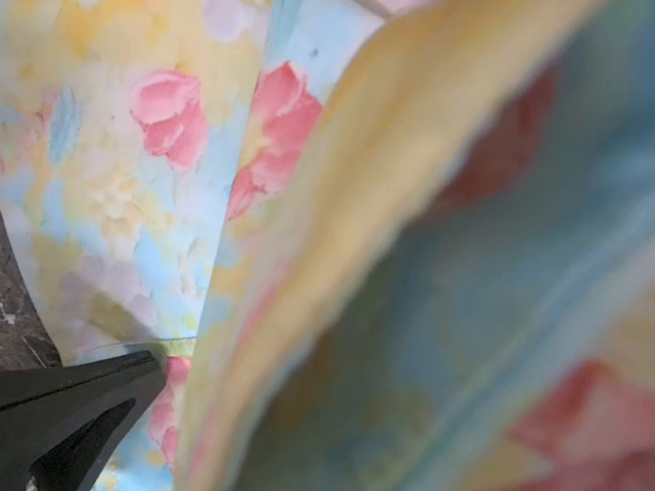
Q1. Measure the straight-line distance from the point at (107, 302) to the point at (94, 464). (Unit: meters)
A1. about 0.065 meters

Q2. Between the point at (141, 486) and the point at (122, 298), how far is it (meters)?
A2. about 0.094 meters

Q3. Given the point at (141, 486) and the point at (79, 153), return the one farther from the camera.
A3. the point at (141, 486)

Q4. what is distance of the point at (33, 58) to the camera
(Unit: meters)
A4. about 0.170 meters

Q5. distance from camera to the point at (67, 182) (meters)?
A5. about 0.179 meters

